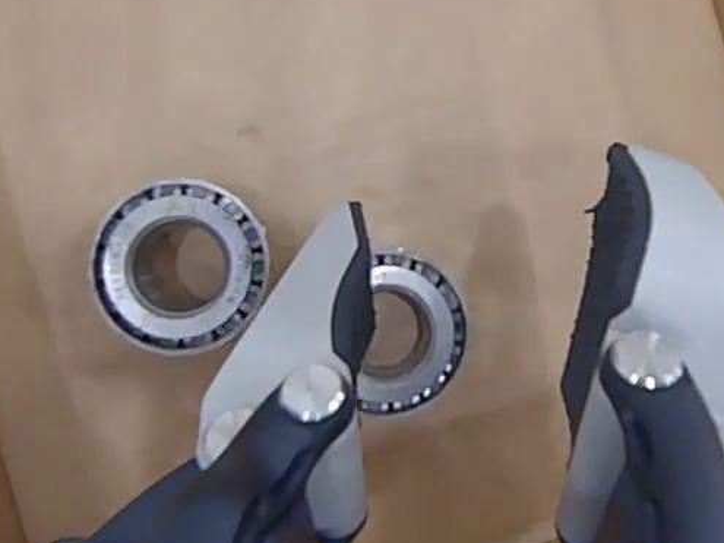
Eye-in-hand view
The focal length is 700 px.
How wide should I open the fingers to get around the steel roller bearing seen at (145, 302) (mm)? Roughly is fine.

37 mm

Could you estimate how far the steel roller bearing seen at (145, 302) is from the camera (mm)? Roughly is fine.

151 mm

